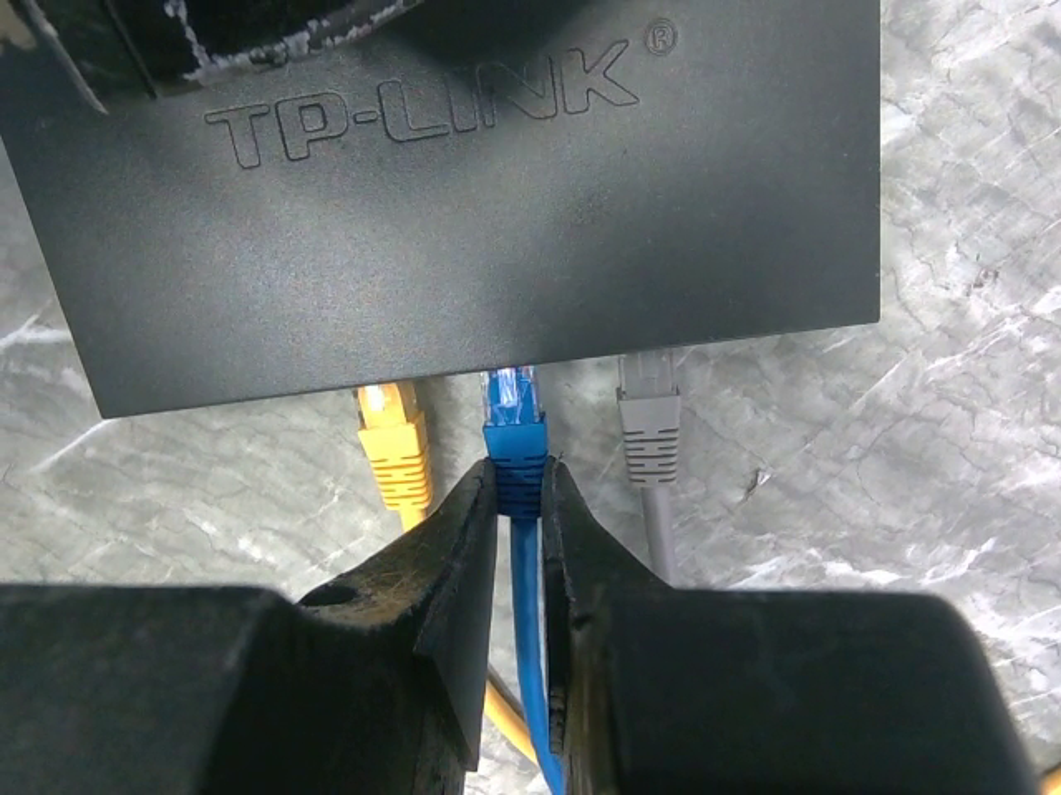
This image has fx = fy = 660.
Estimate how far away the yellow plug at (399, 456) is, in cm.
14.8
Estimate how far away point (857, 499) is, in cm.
15.8
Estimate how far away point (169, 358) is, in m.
0.132
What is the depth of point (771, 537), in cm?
16.3
